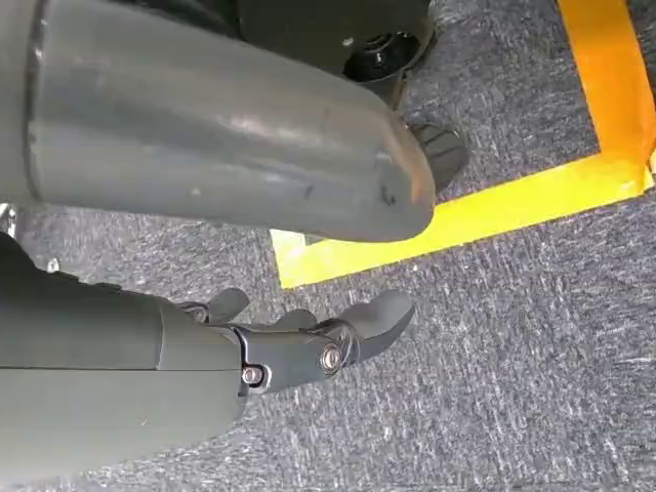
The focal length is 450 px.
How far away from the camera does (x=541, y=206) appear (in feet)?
1.964

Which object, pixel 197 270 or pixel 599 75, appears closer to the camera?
pixel 599 75

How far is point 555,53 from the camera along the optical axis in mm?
601

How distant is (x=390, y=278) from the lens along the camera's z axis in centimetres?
68.6

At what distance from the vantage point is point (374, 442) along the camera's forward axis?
682 millimetres

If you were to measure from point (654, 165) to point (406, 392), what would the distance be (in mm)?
420

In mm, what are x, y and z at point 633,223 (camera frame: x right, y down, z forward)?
(362, -26, 554)

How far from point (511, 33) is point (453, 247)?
0.302 meters

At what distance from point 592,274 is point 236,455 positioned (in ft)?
2.105

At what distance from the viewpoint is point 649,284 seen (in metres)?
0.545

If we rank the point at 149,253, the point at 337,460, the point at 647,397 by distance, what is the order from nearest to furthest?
the point at 647,397, the point at 337,460, the point at 149,253

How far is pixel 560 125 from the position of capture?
1.950 feet

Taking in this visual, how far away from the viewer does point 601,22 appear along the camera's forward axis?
580 millimetres

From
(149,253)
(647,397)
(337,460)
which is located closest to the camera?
(647,397)

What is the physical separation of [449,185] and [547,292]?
0.193 metres

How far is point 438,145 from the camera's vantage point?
648 mm

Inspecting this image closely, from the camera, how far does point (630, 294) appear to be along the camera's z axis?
1.812 feet

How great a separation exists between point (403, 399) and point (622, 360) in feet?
0.918

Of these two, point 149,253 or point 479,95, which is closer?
point 479,95

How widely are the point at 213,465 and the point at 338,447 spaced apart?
27.1cm

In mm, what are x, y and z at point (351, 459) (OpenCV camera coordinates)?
(35, 336, 697)

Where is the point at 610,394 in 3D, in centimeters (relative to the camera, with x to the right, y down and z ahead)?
(33.8, 17.8, 55.6)

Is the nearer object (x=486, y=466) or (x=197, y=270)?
(x=486, y=466)
